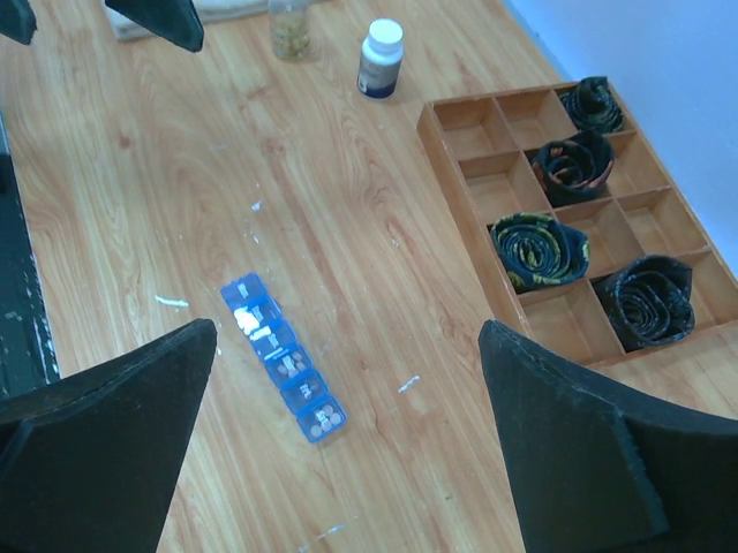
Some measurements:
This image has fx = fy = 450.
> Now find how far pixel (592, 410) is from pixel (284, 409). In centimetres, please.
They're about 37.2 cm apart.
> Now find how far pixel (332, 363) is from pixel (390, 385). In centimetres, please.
They're about 6.0 cm apart.
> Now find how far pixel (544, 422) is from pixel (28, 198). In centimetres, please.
They're about 55.2 cm apart.
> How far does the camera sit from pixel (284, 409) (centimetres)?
Roughly 41.6 cm from the viewpoint.
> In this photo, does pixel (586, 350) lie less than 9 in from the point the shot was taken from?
Nope
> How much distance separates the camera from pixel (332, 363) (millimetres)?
440 mm, roughly.
